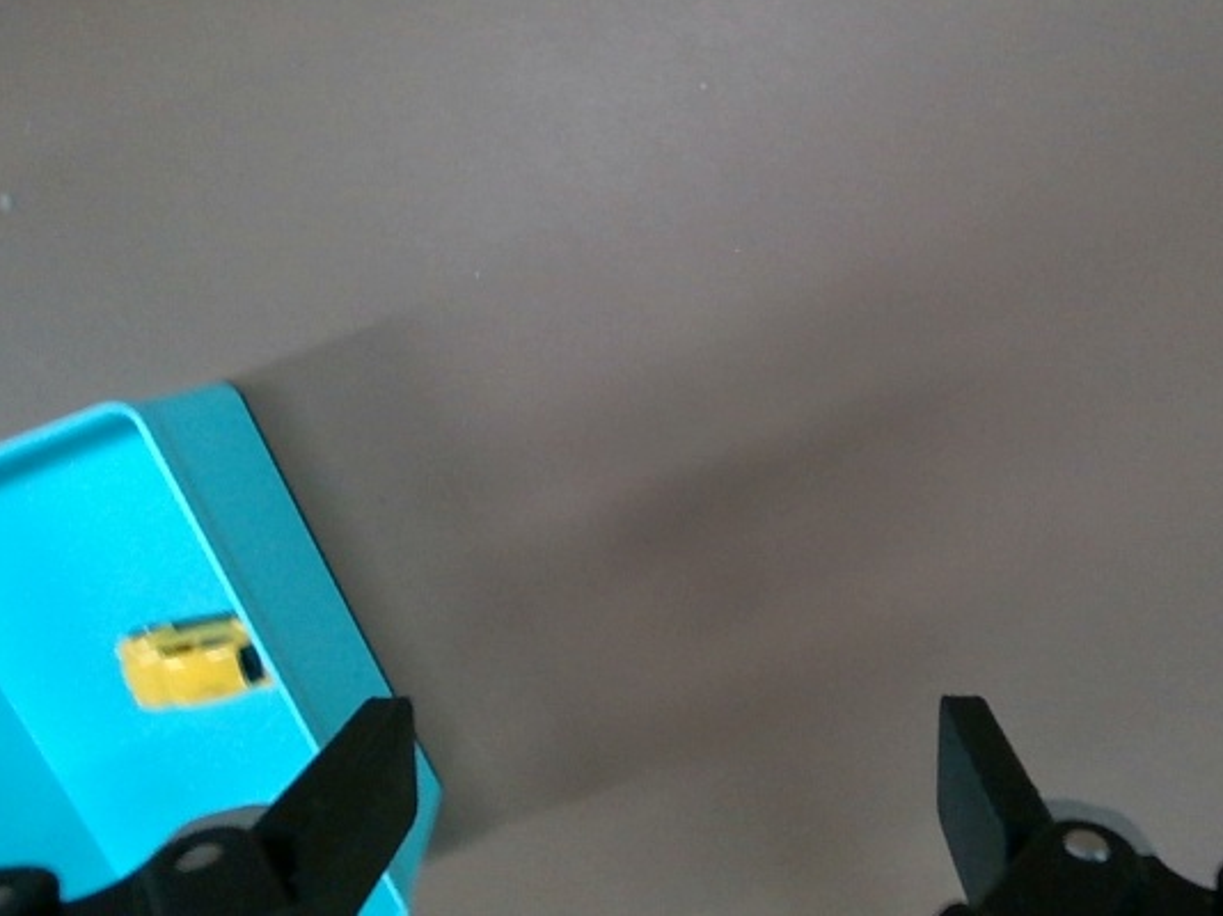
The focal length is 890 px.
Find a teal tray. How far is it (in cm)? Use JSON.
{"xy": [266, 507], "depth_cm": 49.8}
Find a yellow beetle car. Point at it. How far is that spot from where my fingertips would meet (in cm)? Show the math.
Where the fingertips would meet: pixel (679, 711), depth ≈ 16.4 cm
Yellow beetle car: pixel (191, 662), depth ≈ 51.5 cm
Forward = object depth - fingertip depth = 51.5 - 16.4 = 35.1 cm
Right of the fingertips ≈ -30.8 cm
Down from the fingertips ≈ 10.5 cm
Total distance = √(forward² + right² + down²) = √(35.1² + (-30.8)² + 10.5²) = 47.9 cm
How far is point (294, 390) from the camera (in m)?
0.52
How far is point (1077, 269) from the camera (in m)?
0.52
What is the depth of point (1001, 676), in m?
0.58
